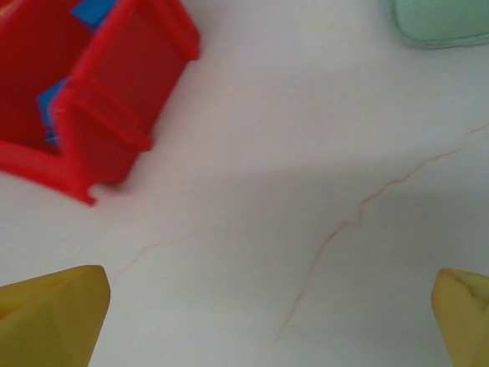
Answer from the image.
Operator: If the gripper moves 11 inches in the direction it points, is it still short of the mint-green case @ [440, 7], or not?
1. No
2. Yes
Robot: 1
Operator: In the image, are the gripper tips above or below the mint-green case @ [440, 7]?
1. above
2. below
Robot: 2
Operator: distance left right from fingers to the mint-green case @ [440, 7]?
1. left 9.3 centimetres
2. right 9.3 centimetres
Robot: 2
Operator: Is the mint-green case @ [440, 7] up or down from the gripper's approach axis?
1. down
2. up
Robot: 2
